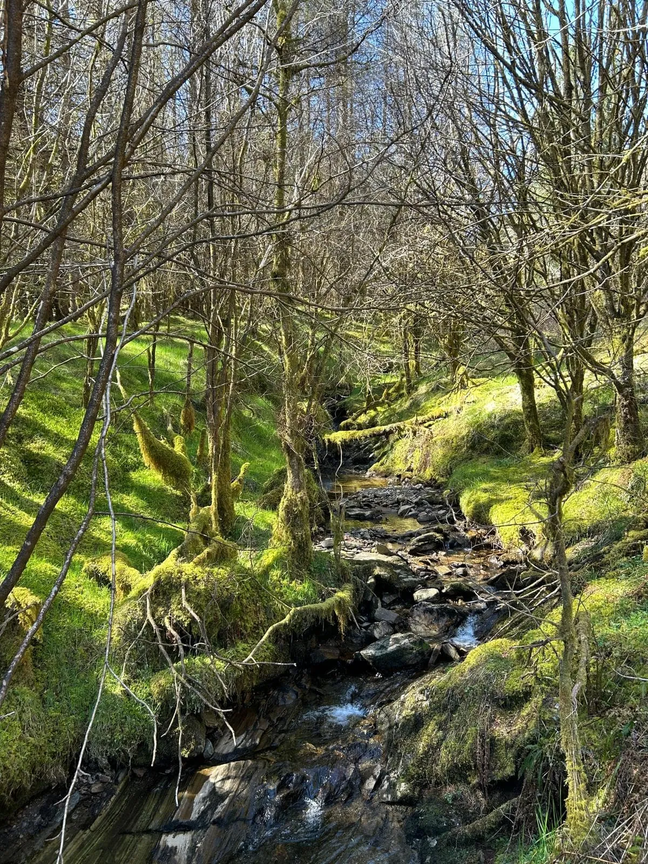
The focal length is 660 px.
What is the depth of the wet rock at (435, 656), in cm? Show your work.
Opposite edges: (438, 644), (430, 668)
True span ≈ 27.0 cm
Apparent span = √((438 - 430)² + (668 - 644)²) = 25 px
Distance = focal length × true span / apparent span = 660 × 27.0 / 25 = 712.8 cm
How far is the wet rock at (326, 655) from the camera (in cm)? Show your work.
Opposite edges: (309, 657), (339, 655)
True span ≈ 33.5 cm
Apparent span = √((339 - 309)² + (657 - 655)²) = 30 px
Distance = focal length × true span / apparent span = 660 × 33.5 / 30 = 737.0 cm
